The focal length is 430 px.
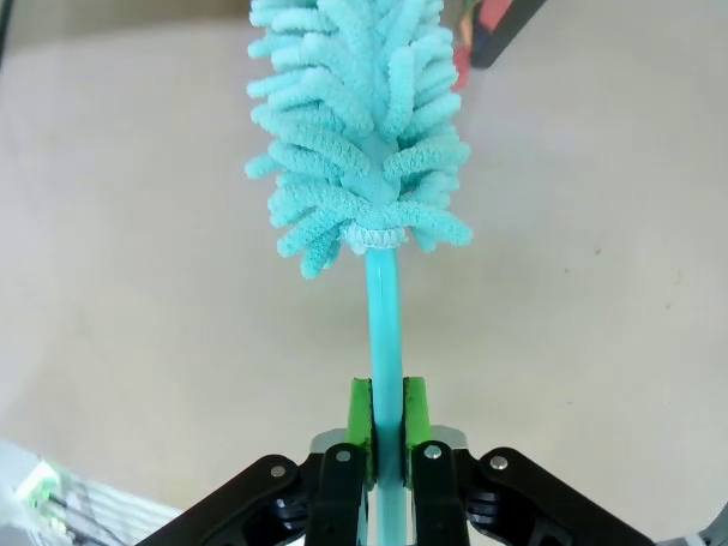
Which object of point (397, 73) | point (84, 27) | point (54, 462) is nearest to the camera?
point (397, 73)

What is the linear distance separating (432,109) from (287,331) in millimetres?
209

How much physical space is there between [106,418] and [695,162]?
52.3 centimetres

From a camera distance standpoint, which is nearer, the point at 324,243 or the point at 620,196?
the point at 324,243

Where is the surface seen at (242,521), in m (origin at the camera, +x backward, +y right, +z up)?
(-0.086, -0.028, -0.057)

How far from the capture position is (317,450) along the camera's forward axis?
0.109 metres

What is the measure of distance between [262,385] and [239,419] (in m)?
0.039

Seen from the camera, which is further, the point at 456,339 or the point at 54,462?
the point at 54,462

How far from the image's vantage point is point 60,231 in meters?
0.283

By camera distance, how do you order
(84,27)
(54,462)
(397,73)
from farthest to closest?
(54,462), (84,27), (397,73)

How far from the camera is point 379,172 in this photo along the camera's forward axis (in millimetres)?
114

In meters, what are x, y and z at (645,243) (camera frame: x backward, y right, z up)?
(-0.262, 0.200, 0.022)

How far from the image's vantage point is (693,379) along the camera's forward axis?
0.285m

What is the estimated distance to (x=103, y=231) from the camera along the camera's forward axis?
28.1 cm

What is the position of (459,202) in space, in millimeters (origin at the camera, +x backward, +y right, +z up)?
(-264, 60, 44)

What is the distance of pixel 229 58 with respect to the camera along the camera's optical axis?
0.813ft

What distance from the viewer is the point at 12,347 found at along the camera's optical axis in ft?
1.033

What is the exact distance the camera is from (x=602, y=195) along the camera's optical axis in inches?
10.08

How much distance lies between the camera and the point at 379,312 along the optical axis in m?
0.124

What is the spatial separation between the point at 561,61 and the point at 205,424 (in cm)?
37.0

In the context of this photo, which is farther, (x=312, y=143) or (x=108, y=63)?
(x=108, y=63)

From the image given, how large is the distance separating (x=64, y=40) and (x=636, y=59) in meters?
0.423
